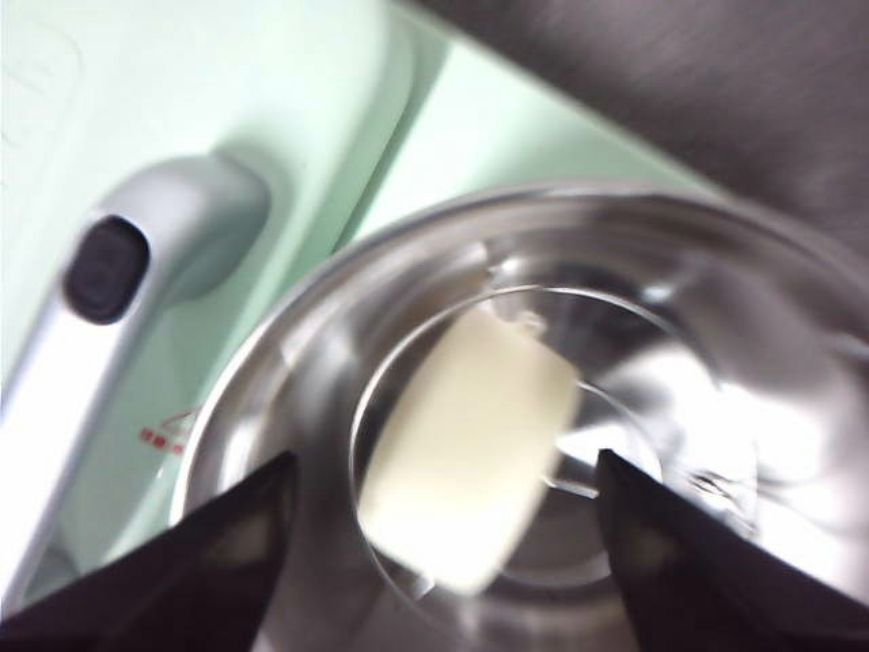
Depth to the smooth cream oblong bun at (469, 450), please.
0.130 metres
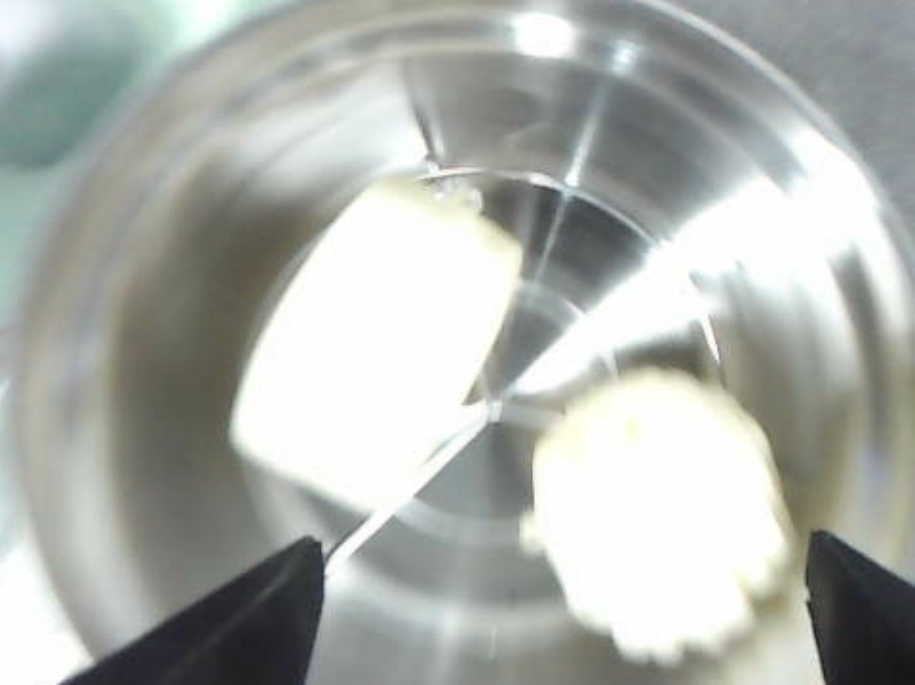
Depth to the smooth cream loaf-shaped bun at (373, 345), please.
0.153 metres
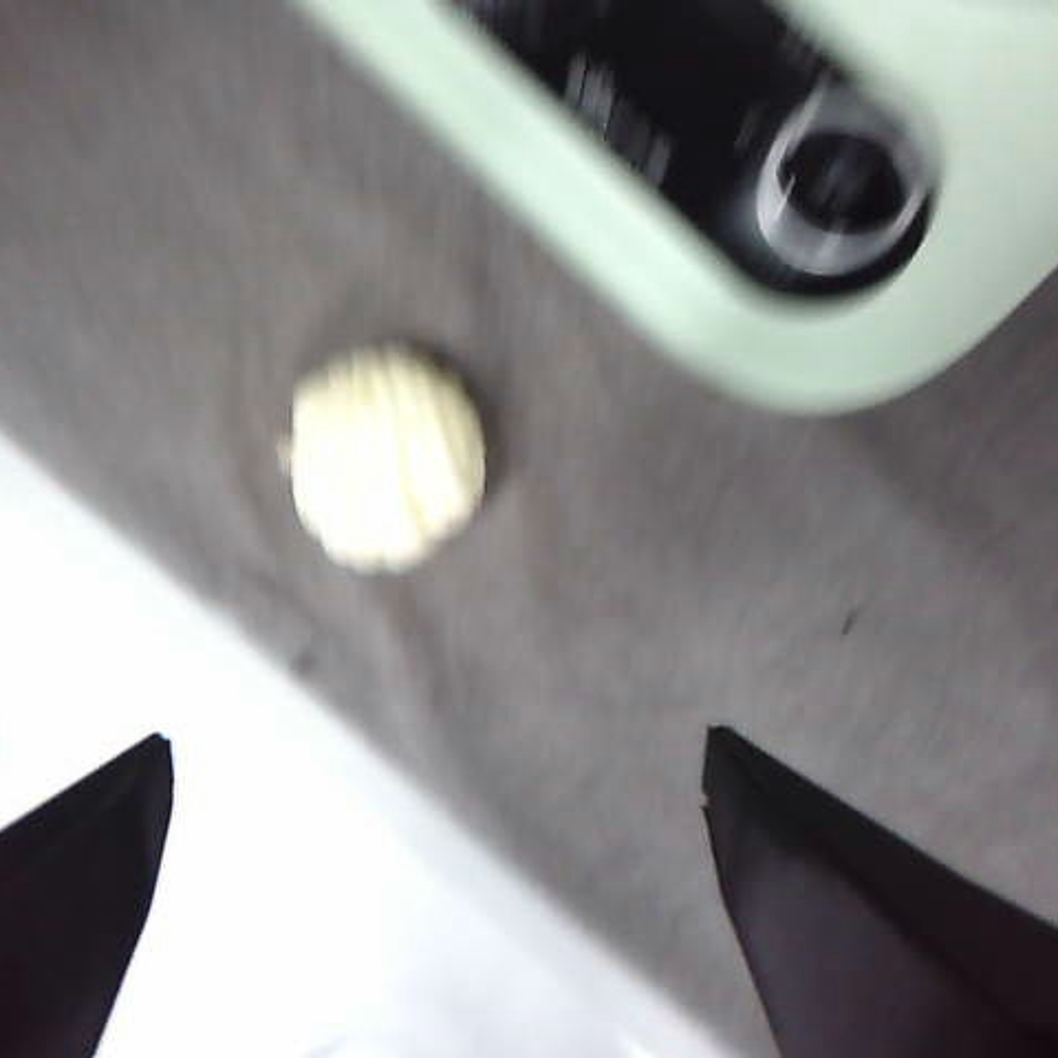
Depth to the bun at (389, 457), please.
0.257 metres
